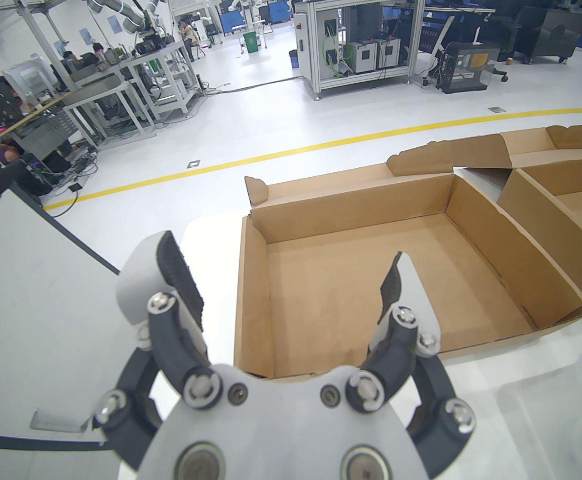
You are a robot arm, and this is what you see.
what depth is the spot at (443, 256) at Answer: approximately 29.1cm
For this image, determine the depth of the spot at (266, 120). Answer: approximately 255.7cm
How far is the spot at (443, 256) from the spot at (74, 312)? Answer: approximately 67.8cm
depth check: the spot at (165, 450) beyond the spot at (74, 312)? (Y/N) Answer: N
